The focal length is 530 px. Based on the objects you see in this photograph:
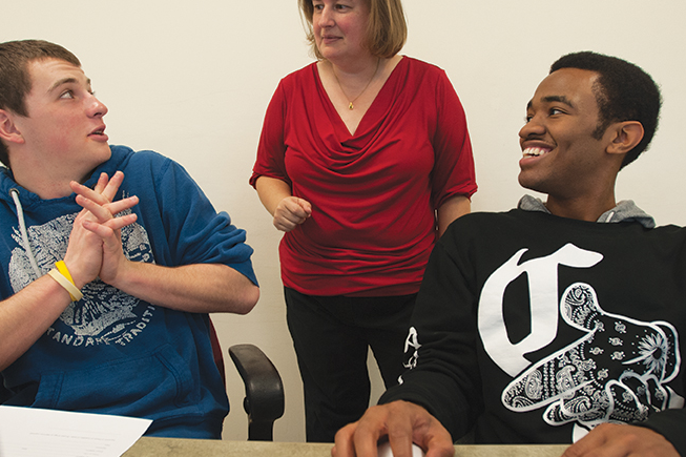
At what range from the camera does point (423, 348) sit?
924mm

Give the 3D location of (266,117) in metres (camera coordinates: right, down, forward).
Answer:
(-0.21, -0.31, 1.48)

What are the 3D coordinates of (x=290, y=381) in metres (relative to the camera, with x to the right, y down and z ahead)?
(-0.20, 0.59, 2.02)

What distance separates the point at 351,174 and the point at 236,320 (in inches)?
35.5

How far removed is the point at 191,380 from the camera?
1042mm

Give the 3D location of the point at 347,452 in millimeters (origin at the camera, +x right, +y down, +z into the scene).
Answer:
(5, 262, 610)

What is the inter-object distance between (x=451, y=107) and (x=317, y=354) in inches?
29.6

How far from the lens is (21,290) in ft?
3.19

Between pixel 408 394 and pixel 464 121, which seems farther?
pixel 464 121

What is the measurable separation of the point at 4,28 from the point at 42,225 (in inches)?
47.4

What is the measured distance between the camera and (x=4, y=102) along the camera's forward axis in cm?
108

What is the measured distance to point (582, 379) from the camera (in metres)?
0.84

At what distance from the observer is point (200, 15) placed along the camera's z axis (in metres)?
1.84

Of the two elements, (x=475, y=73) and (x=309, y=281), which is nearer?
(x=309, y=281)

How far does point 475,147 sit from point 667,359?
1161mm

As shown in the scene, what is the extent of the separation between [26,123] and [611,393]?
3.91ft

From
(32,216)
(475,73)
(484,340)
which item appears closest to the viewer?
(484,340)

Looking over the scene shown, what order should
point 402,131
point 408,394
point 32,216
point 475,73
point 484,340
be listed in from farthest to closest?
point 475,73, point 402,131, point 32,216, point 484,340, point 408,394

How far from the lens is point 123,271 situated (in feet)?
3.25

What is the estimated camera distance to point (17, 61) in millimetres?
1072

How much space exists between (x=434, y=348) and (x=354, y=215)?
53 centimetres

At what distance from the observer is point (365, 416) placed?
0.67 metres

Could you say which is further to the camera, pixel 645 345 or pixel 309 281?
pixel 309 281
